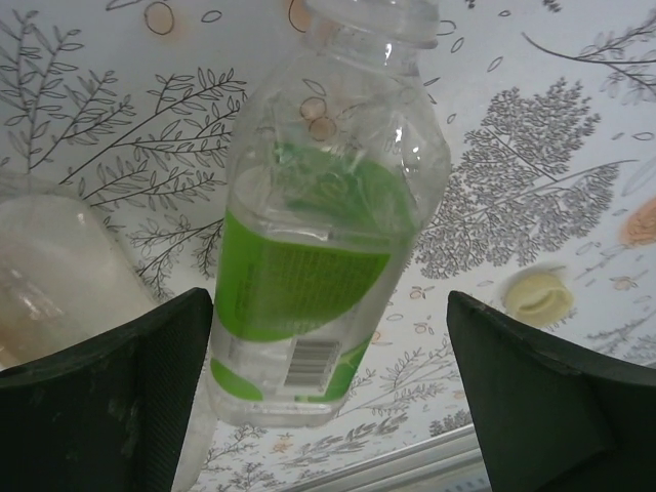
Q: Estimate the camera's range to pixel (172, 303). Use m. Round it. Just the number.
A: 0.12
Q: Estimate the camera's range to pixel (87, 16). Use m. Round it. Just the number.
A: 0.11
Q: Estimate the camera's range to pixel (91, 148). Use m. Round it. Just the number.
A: 0.14
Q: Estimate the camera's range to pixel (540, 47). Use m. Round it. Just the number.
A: 0.13
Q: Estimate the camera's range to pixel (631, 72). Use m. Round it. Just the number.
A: 0.14
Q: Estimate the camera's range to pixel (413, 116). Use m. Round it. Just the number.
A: 0.14
